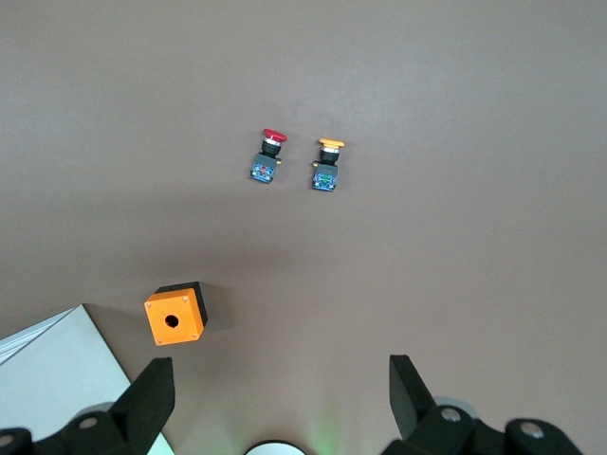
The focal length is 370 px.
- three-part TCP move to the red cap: 1 inch to the left, 6 inches up and 16 inches forward.
